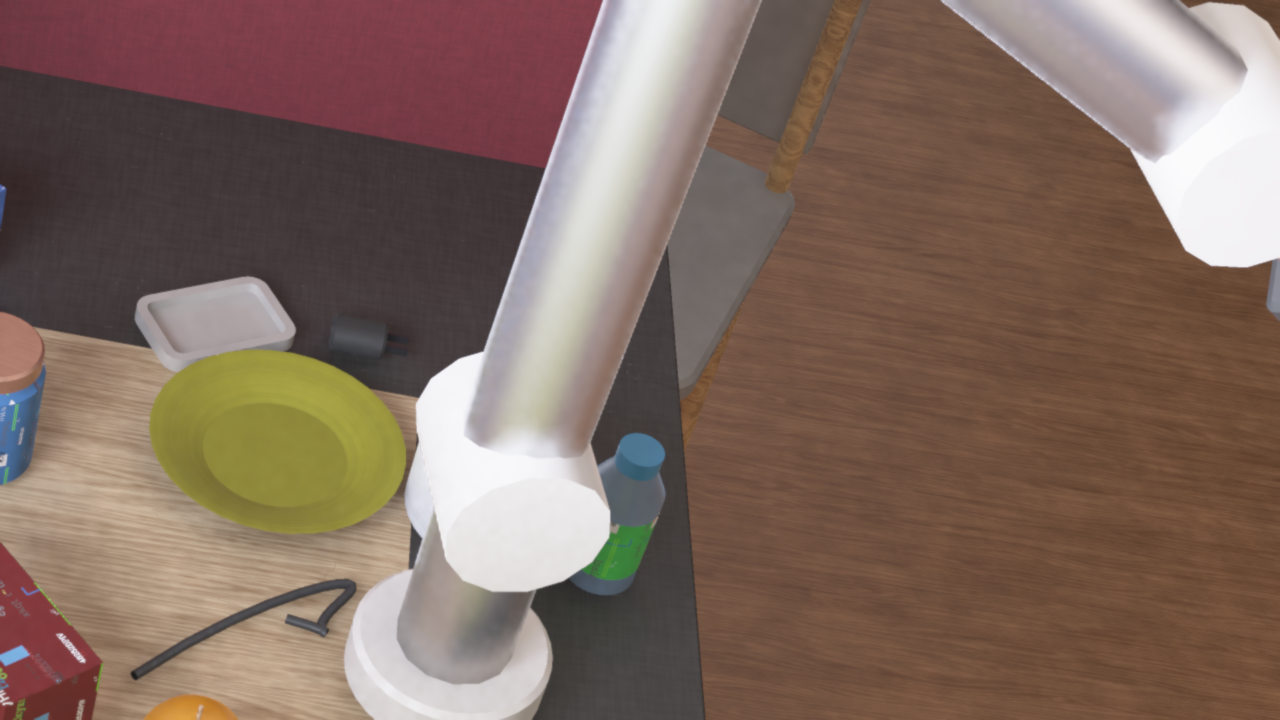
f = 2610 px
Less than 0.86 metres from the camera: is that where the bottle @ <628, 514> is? No.
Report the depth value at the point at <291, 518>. Approx. 1.68 metres.
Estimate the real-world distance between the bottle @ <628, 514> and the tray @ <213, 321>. Approx. 0.34 metres.
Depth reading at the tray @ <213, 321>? Approx. 1.81 metres.
